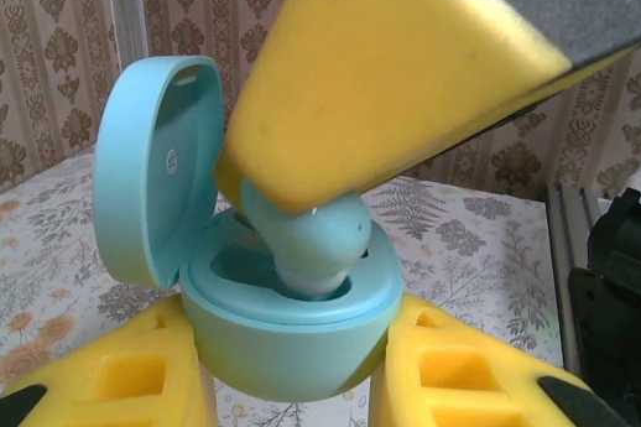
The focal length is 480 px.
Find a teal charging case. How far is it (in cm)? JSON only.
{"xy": [279, 347], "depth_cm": 6.9}
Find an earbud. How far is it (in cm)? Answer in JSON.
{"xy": [317, 245], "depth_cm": 6.4}
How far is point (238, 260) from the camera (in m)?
0.087
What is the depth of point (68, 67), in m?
0.799
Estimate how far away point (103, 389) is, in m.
0.066
